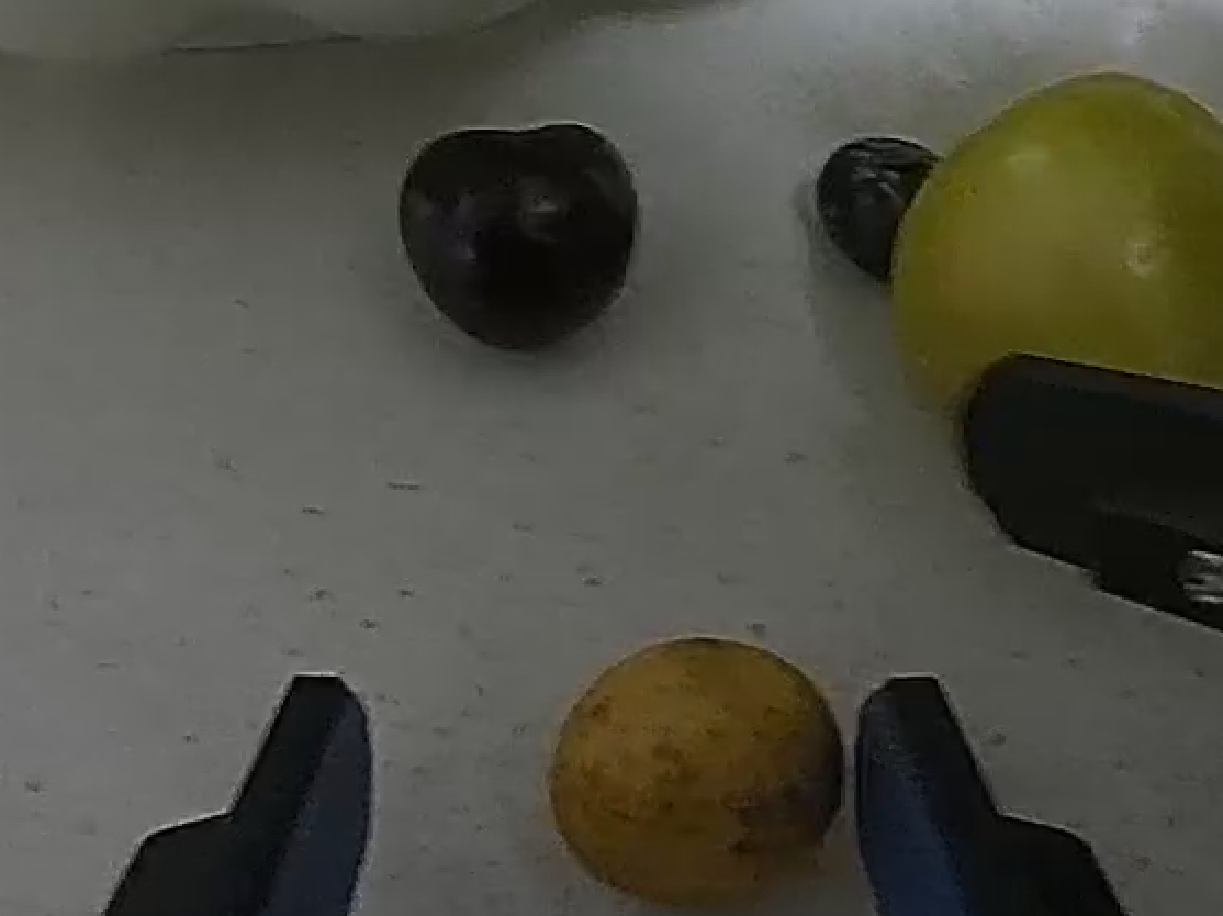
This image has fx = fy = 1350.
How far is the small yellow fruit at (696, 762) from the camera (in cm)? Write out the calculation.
Actual size ≈ 2.4 cm
Edge pixels: (696, 640), (696, 906)
Size in the image = 906 − 640 = 266 px
Depth = focal length × actual size ÷ size in the image = 1350 × 2.4 ÷ 266 = 12.2 cm
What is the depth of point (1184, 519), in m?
0.10
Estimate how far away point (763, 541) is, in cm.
15.5
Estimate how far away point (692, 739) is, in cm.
11.5
